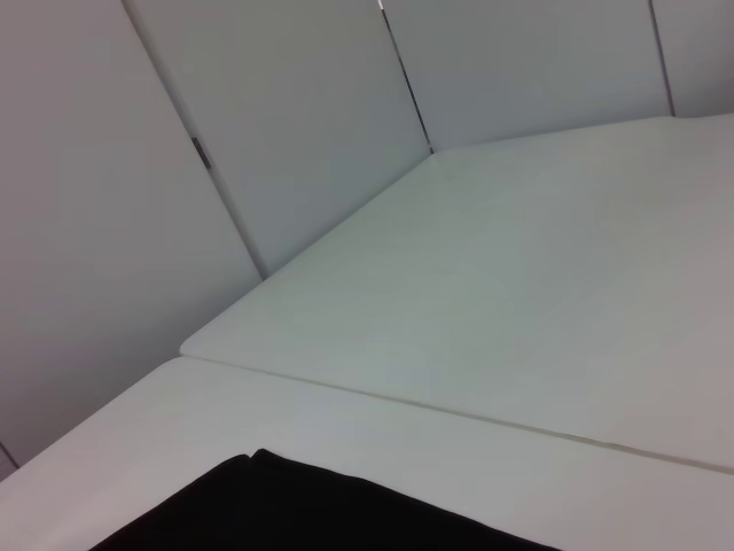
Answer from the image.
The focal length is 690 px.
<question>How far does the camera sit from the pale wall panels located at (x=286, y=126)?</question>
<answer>~38.7 in.</answer>
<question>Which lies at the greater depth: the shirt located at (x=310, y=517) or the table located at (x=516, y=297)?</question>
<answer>The table.</answer>
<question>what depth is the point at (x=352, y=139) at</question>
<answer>~42.2 in.</answer>
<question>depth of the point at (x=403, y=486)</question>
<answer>~19.1 in.</answer>
